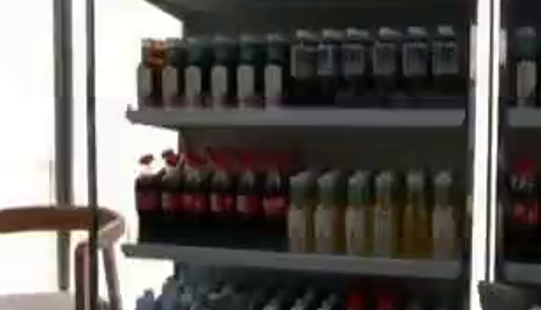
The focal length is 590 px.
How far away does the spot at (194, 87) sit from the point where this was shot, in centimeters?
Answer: About 157.8 centimeters.
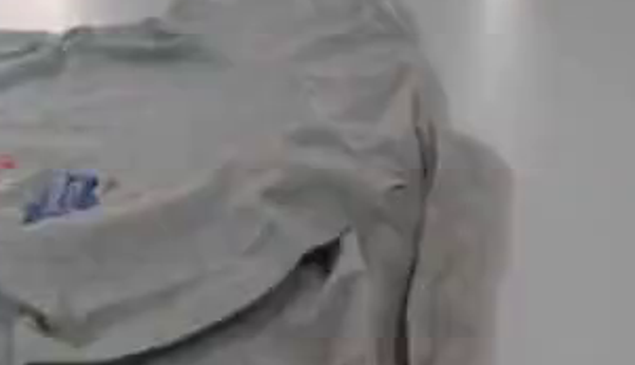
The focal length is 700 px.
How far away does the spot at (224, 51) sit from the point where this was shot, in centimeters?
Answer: About 50.7 centimeters.
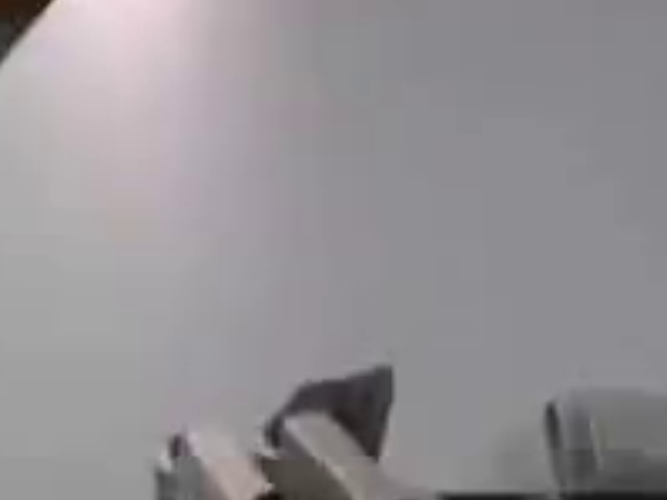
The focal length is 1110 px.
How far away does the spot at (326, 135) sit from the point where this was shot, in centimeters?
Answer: About 46.2 centimeters.
